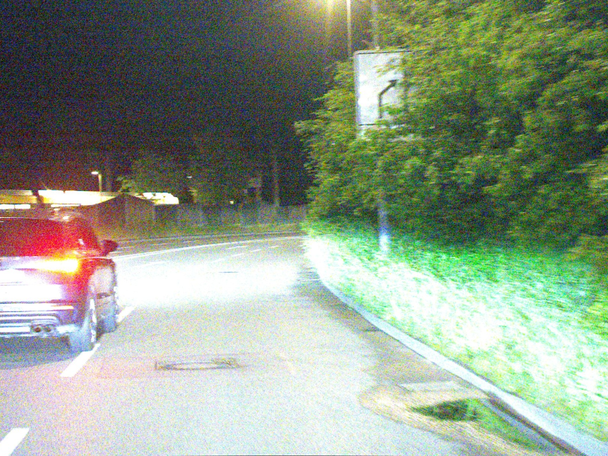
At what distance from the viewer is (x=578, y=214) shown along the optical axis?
1350 cm

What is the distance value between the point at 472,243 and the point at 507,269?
111 centimetres

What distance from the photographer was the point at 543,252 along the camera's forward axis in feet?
51.2

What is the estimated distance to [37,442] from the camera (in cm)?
884

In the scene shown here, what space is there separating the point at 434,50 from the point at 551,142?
25.9ft

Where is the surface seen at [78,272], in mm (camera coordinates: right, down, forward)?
(-2300, 448, 13210)

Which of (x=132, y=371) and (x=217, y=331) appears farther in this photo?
(x=217, y=331)

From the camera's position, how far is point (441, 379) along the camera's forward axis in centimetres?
1165

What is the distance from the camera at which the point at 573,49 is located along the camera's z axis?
12783 mm

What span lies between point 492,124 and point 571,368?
28.0ft

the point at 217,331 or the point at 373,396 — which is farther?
the point at 217,331

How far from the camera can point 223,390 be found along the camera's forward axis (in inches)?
439

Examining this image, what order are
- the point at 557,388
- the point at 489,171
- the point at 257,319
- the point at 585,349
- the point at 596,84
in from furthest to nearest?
1. the point at 257,319
2. the point at 489,171
3. the point at 596,84
4. the point at 585,349
5. the point at 557,388

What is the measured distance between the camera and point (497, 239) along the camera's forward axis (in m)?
17.1

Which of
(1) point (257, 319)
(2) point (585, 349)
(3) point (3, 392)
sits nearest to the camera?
(2) point (585, 349)

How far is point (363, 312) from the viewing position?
19395mm

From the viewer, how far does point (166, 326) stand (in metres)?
17.5

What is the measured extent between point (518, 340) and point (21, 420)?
14.9 feet

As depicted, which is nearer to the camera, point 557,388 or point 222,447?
point 222,447

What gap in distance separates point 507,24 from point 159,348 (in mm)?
5683

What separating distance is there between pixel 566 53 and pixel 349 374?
3.75 m

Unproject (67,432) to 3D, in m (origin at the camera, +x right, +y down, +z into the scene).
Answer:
(-1.66, 1.42, 9.11)

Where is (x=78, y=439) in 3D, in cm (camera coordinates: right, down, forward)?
(-153, 143, 881)
